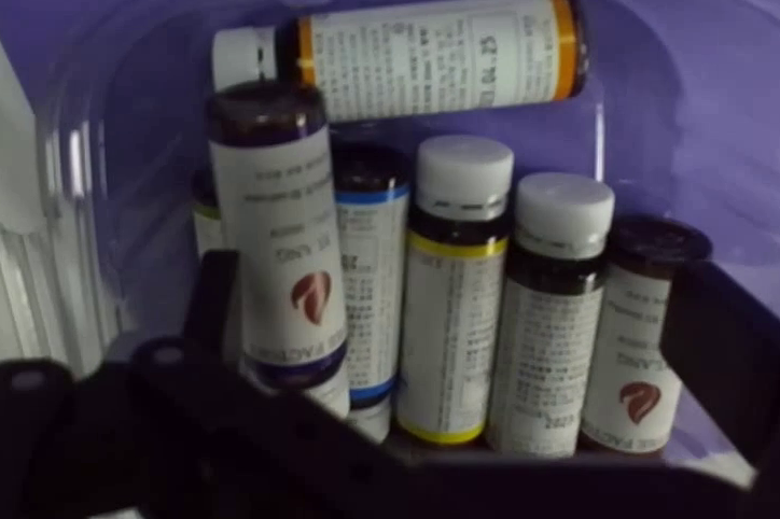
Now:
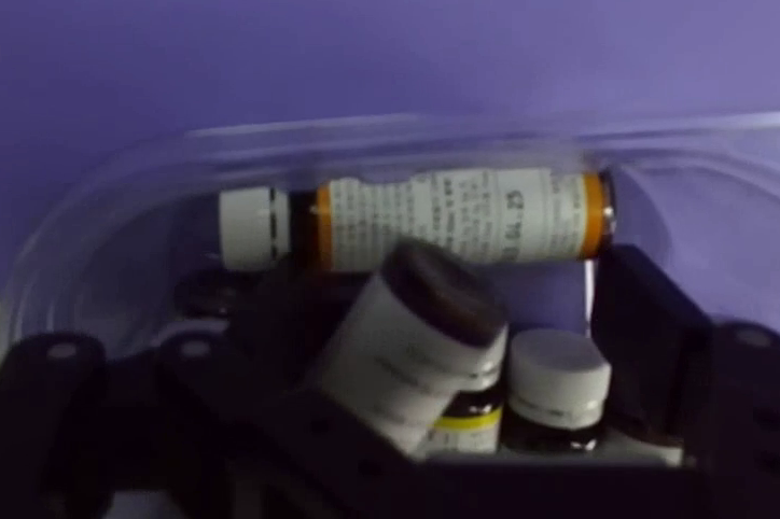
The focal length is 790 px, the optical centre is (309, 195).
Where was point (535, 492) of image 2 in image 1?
on the gripper
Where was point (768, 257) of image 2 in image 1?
[753, 71]
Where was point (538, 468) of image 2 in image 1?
on the gripper
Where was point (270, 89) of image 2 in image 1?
out of view
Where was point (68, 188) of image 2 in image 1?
[95, 12]
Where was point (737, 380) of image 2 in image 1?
on the gripper
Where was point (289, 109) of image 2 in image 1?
out of view
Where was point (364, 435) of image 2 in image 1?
on the gripper
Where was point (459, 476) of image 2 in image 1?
on the gripper
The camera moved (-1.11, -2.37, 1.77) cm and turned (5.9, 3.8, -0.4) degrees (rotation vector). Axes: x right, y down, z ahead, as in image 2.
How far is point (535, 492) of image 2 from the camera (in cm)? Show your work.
In image 1: it moves with the camera, so can't triangulate
Depth by eye ≈ 8.9 cm
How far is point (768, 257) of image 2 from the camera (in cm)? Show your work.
In image 1: (753, 71)
Lens distortion: small
With the camera's turn undone = (753, 71) rotated by (-5.9, -3.8, 0.4) degrees = (683, 159)
Disparity in y = 159 - 257 = -98 px
Pixels from centre = 159 - 195 = -36 px
Depth = (focal length * move down - pixels from centre * move ahead) / disparity = (790 * (-2.37) - (-36) * 1.77) / (-98) = (-1872.3 - (-63.72)) / (-98) = -1808.58 / (-98) = 18.5 cm
